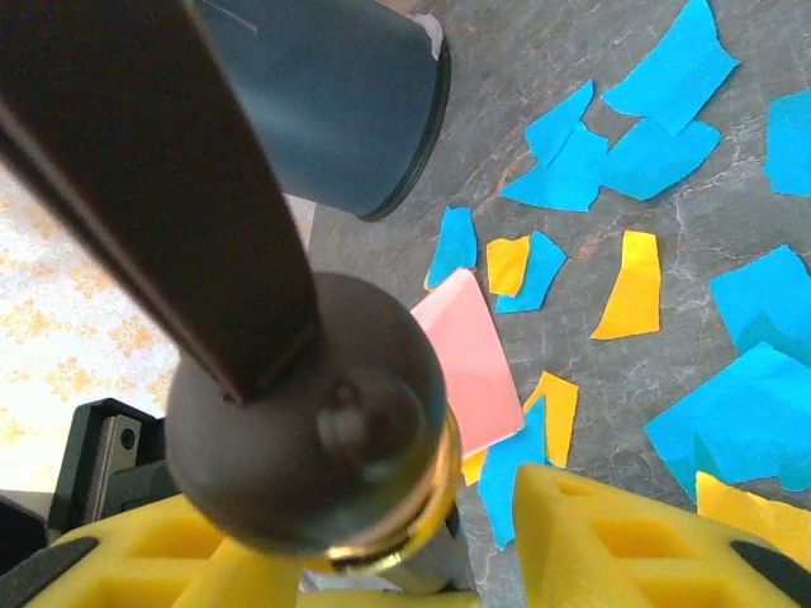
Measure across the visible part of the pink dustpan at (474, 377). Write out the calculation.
Actual size: about 13.7 cm
Edge pixels: (441, 284), (497, 442)
Apparent size = sqrt((497 - 441)^2 + (442 - 284)^2) = 168 px
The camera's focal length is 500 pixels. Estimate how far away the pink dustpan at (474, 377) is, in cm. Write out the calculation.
Depth = focal length * actual size / apparent size = 500 * 13.7 / 168 = 40.8 cm
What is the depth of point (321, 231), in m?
0.749
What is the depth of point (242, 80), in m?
0.421
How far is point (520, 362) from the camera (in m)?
0.349
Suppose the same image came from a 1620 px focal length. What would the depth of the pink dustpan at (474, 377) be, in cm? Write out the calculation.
Depth = focal length * actual size / apparent size = 1620 * 13.7 / 168 = 132.1 cm
